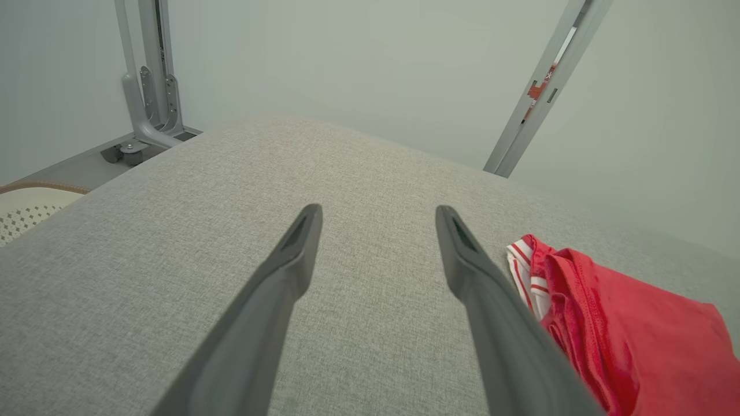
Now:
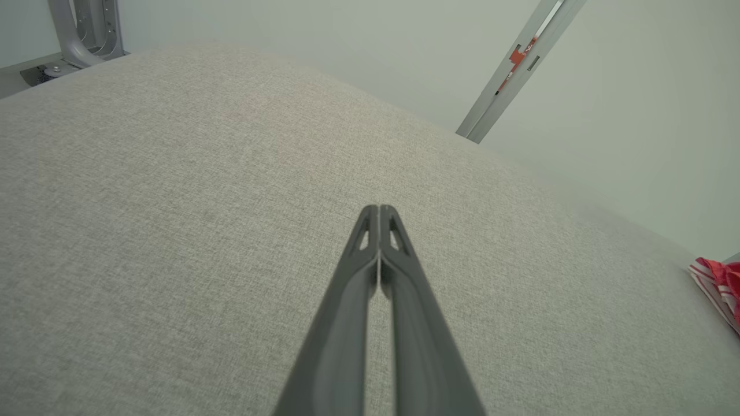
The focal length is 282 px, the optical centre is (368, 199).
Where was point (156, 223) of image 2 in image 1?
[240, 276]
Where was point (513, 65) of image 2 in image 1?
[532, 99]
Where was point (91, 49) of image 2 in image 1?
[157, 127]
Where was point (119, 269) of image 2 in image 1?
[216, 315]
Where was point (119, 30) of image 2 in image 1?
[179, 109]
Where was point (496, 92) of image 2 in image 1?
[519, 126]
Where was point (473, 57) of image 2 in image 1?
[492, 97]
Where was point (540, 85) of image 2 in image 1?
[563, 114]
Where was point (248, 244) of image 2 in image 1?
[313, 289]
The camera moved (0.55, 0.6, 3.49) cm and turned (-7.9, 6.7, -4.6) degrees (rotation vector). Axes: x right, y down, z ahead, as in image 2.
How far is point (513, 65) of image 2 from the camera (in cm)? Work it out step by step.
Match in image 1: (532, 99)
Lens distortion: small
Without the rotation = (532, 99) rotated by (7.9, -6.7, 4.6) degrees = (507, 73)
Parallax in y = 73 - 65 = 8 px, too small to triangulate
Depth by eye ~ 64.6 cm
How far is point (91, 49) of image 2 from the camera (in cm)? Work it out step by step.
Match in image 1: (157, 127)
Lens distortion: too large to triangulate
Depth by eye ~ 72.3 cm
